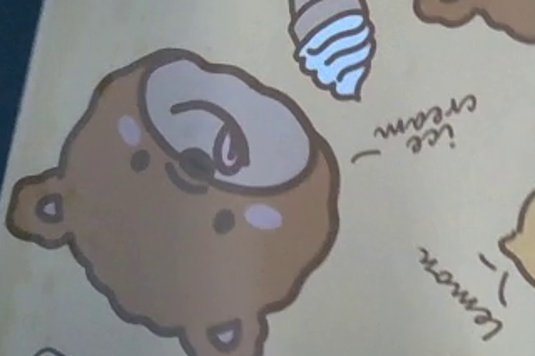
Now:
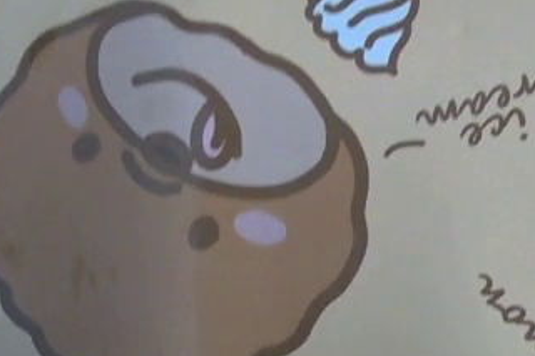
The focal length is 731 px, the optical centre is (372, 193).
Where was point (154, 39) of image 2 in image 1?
[185, 78]
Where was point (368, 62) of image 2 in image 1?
[339, 92]
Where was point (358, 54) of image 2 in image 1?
[332, 86]
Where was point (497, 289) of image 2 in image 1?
[432, 259]
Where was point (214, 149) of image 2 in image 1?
[230, 160]
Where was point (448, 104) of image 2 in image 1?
[397, 122]
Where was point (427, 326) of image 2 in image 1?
[382, 287]
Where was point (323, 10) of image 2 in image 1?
[306, 53]
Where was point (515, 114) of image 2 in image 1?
[446, 128]
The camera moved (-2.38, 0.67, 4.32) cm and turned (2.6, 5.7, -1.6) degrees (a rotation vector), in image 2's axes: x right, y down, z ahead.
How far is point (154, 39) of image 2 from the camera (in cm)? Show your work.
Same point in image 1: (185, 78)
Lens distortion: small
With the camera's turn undone = (185, 78) rotated by (-2.6, -5.7, 1.6) degrees = (110, 102)
Disparity in y = 102 − 39 = 63 px
Pixels from centre = 102 − 193 = -91 px
Depth = (focal length × move down − pixels from centre × move ahead) / disparity = (731 × 0.67 − (-91) × 4.32) / 63 = (489.77 − (-393.12)) / 63 = 882.89 / 63 = 14.0 cm
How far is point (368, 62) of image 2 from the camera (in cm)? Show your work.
Same point in image 1: (339, 92)
Lens distortion: small
With the camera's turn undone = (339, 92) rotated by (-2.6, -5.7, 1.6) degrees = (268, 123)
Disparity in x = 268 − 368 = -100 px
Pixels from centre = 268 − 372 = -104 px
Depth = (focal length × move right − pixels from centre × move ahead) / disparity = (731 × (-2.38) − (-104) × 4.32) / (-100) = (-1739.78 − (-449.28)) / (-100) = -1290.5 / (-100) = 12.9 cm
